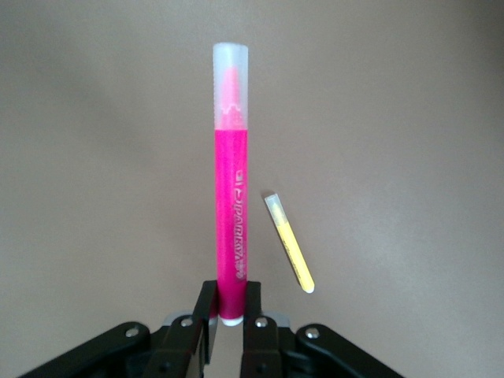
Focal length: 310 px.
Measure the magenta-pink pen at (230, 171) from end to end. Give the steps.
Real size ≈ 13.0 cm
Edges: (230, 43), (230, 325)
Apparent size = 325 − 43 = 282 px
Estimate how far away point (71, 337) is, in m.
0.379
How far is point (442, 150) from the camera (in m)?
0.355
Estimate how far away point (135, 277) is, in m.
0.365
